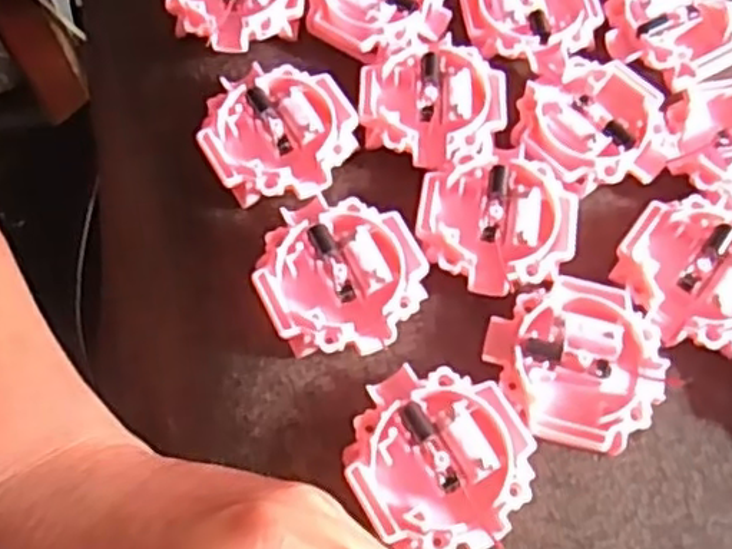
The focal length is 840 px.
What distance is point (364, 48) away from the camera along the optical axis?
31.2 centimetres

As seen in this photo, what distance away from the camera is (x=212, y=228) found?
298 millimetres

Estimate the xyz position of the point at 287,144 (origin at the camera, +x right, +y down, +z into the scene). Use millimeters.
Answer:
(-27, -46, 293)

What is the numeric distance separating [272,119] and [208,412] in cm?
10.2

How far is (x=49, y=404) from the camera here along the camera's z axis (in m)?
0.238

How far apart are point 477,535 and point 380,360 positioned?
61 millimetres

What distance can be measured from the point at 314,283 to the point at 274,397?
0.039m

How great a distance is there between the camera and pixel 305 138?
0.958 feet

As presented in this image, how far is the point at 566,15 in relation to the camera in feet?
1.030

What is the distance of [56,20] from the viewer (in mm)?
726

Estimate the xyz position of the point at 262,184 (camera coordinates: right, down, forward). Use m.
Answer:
(-0.034, -0.031, 0.285)

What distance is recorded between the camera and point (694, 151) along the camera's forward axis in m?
0.289

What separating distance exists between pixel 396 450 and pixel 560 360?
58 millimetres

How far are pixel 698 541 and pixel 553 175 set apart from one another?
0.124m

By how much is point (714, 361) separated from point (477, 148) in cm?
10.6

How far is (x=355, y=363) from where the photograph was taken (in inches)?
10.68

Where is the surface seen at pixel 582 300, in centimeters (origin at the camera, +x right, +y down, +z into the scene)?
(7.0, 0.8, 26.6)

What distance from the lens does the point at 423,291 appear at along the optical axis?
275 mm
